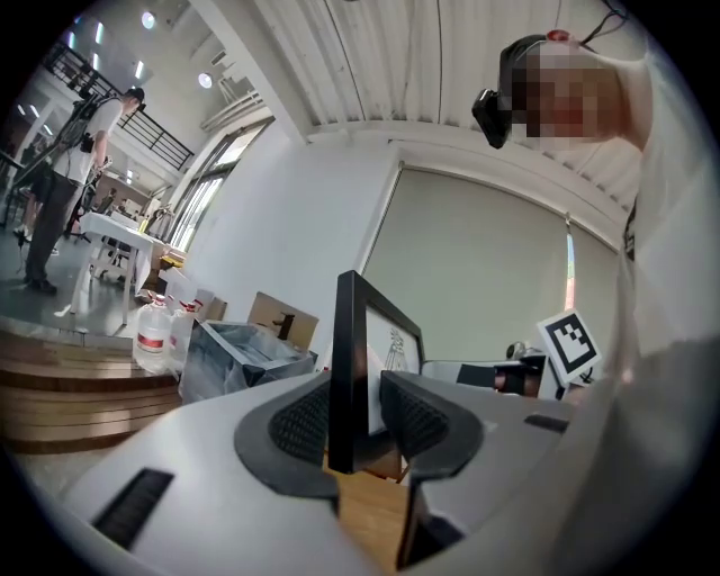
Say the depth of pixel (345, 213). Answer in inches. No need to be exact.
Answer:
48 inches.
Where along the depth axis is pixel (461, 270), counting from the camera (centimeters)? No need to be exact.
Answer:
111 centimeters.
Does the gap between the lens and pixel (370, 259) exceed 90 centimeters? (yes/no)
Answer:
Yes.
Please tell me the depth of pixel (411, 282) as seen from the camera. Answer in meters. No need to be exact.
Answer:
1.17 meters.
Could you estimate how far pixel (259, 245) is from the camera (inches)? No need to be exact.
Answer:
54 inches.
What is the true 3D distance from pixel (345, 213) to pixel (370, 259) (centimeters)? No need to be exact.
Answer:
40 centimeters.
